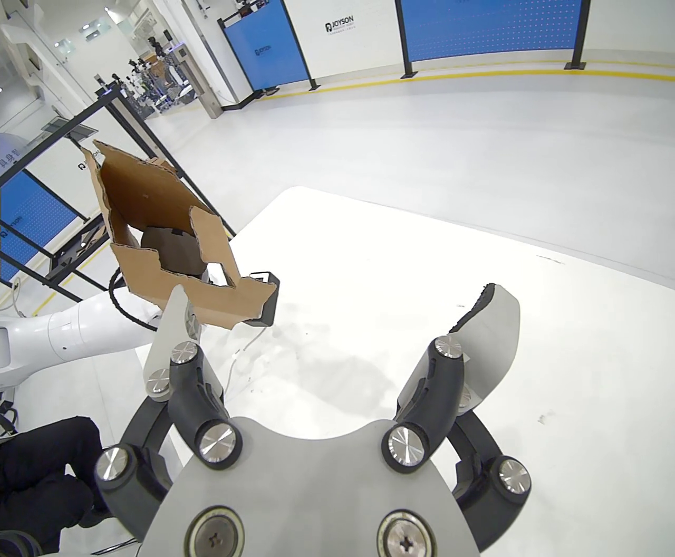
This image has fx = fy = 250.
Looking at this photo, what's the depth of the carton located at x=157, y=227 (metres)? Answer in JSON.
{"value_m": 0.21}
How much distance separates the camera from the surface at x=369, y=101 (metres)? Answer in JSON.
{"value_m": 2.58}
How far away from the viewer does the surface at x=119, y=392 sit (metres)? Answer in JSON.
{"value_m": 1.45}
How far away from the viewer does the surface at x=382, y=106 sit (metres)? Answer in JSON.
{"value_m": 2.40}
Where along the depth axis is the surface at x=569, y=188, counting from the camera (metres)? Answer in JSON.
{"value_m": 1.17}
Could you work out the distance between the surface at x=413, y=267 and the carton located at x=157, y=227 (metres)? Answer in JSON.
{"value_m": 0.37}
